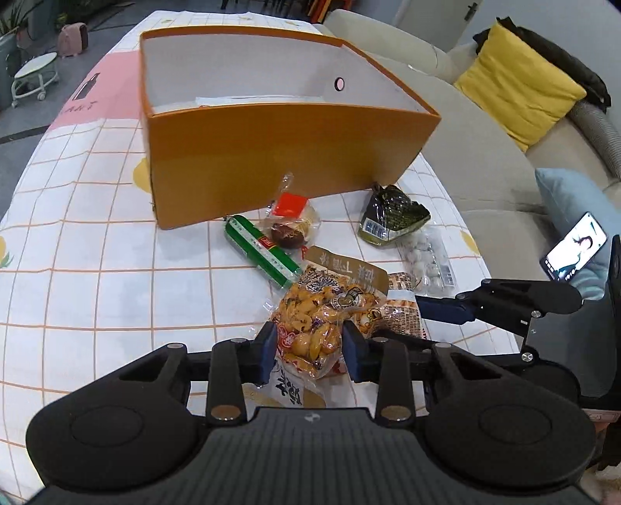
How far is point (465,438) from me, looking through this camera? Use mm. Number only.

46

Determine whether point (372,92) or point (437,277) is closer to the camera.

point (437,277)

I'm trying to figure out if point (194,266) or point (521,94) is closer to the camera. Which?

point (194,266)

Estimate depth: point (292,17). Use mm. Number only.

2332

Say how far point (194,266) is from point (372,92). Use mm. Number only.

317

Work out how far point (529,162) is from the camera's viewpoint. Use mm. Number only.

709

